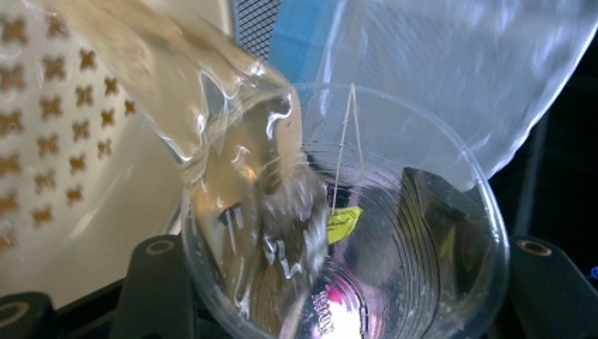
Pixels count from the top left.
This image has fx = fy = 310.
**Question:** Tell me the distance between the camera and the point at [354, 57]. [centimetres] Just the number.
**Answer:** 15.8

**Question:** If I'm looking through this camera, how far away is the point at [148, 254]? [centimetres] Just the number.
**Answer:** 6.9

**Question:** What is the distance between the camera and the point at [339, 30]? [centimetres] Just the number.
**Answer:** 15.3

